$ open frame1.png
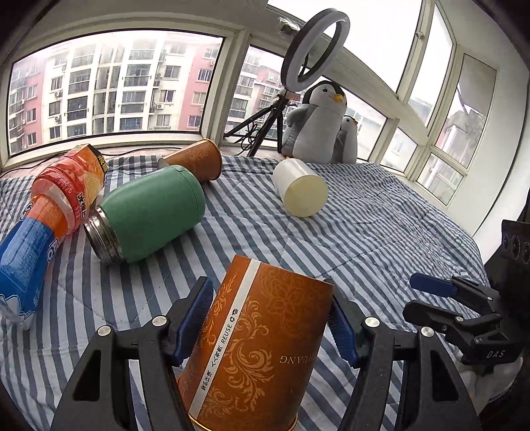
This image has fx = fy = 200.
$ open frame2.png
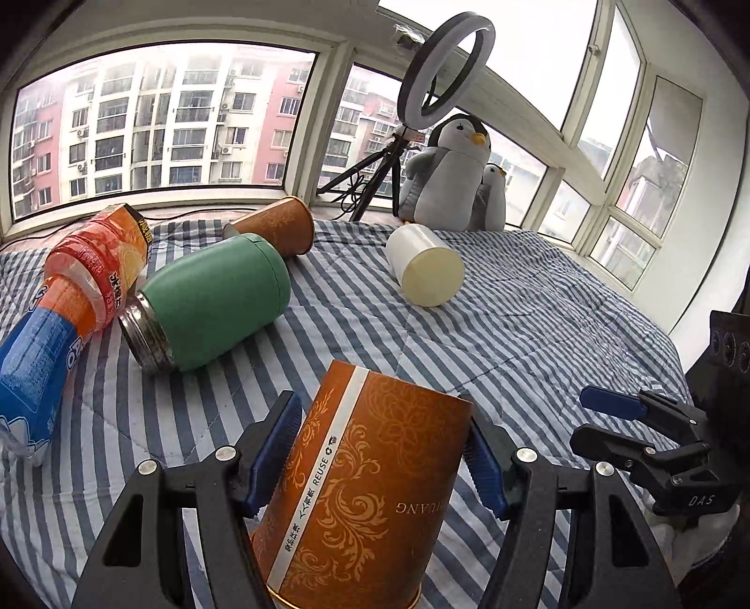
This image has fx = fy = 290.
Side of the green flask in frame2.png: left.
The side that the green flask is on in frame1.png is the left.
